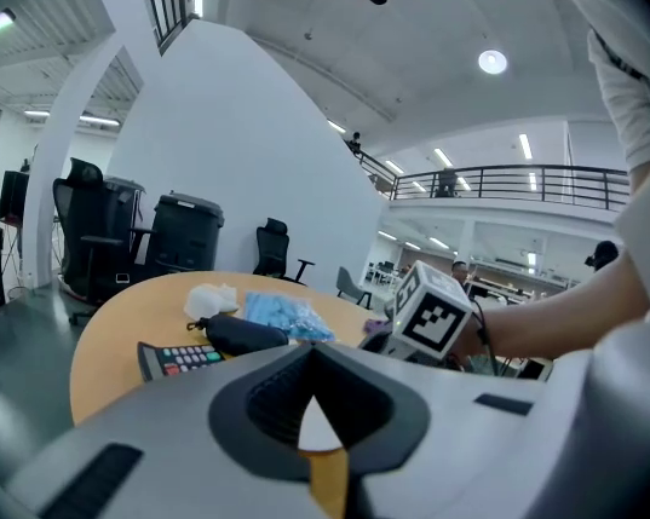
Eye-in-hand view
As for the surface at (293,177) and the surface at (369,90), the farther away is the surface at (369,90).
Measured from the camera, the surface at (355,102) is 378 cm away.
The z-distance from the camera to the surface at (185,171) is 148 cm.
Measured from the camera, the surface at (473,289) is 332 cm away.
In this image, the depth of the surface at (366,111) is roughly 395 cm.
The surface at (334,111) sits 417 cm from the camera.
